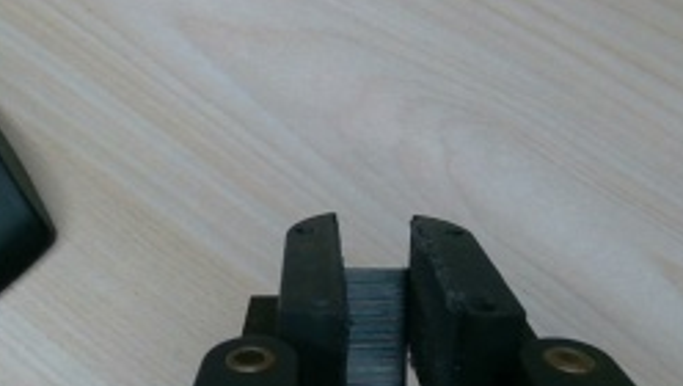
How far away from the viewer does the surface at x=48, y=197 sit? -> 167 millimeters
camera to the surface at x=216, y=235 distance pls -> 165 millimeters
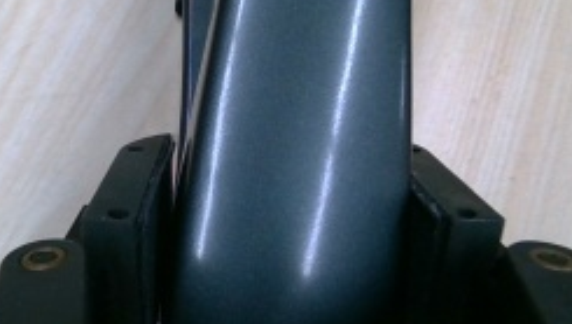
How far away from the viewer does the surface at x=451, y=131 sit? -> 174 millimeters
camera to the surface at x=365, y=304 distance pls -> 86 millimeters
